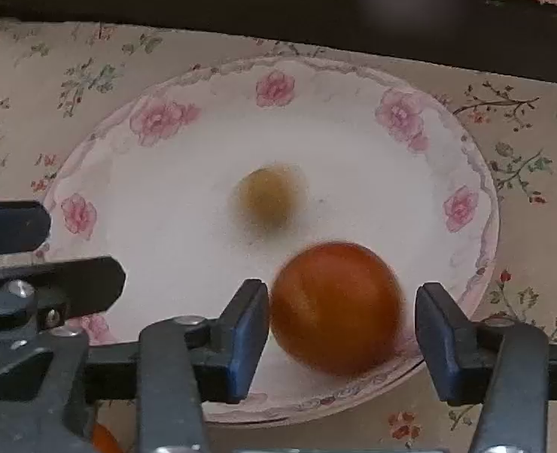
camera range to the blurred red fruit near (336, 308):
136 mm
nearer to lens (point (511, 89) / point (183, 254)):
point (183, 254)
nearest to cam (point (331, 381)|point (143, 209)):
point (331, 381)
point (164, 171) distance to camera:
259 mm
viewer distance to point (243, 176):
256 mm
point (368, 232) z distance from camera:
227 mm
